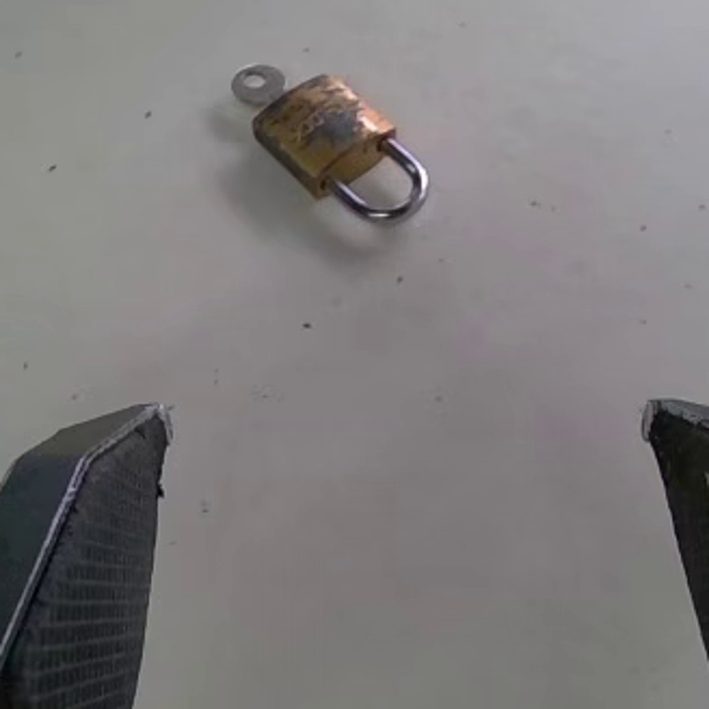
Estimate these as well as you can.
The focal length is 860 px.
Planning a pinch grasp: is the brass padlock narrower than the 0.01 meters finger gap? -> nope
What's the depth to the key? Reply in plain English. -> The key lies at roughly 0.192 meters from the camera.
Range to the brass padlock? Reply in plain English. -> Looking through the camera, the brass padlock is about 0.173 meters away.
